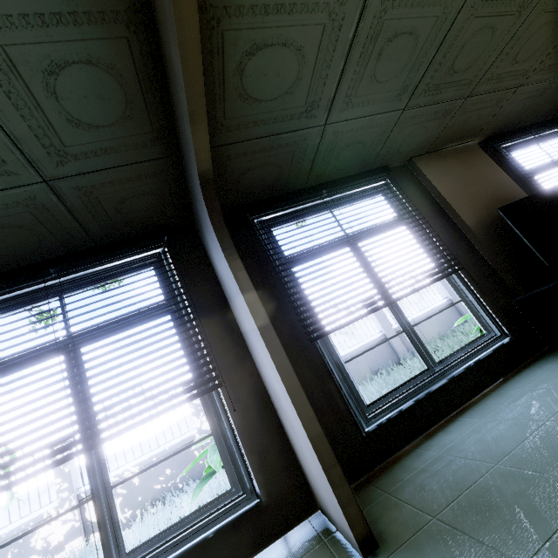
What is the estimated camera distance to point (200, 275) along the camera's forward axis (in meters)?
2.78

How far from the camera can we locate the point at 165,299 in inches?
101

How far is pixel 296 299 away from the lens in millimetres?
2783

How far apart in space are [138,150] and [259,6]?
3.89ft

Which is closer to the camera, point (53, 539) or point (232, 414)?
point (232, 414)

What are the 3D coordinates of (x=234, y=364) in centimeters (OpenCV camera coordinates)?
(-39, 75, 247)

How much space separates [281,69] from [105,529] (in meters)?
3.43

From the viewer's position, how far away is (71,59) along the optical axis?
144 cm

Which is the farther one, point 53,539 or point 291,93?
point 53,539

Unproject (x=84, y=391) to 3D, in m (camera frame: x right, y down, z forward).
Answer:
(-1.50, 0.86, 2.15)

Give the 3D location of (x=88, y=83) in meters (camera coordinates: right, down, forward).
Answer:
(-1.06, -1.09, 1.56)

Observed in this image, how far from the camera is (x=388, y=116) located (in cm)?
295

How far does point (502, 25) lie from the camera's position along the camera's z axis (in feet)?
8.44

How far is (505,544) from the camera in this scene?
43.5 inches

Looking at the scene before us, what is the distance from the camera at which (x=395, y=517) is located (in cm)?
160

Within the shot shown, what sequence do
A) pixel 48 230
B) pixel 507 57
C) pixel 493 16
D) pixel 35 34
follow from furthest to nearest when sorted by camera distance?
pixel 507 57 → pixel 493 16 → pixel 48 230 → pixel 35 34

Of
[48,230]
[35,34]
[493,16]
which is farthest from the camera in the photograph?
[493,16]

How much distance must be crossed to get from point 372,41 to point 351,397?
9.47 feet

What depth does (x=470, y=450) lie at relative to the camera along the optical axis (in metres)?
1.87

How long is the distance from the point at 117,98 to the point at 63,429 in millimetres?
2296

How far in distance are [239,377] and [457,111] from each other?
400 centimetres

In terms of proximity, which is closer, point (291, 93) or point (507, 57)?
point (291, 93)

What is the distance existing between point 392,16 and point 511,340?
322cm
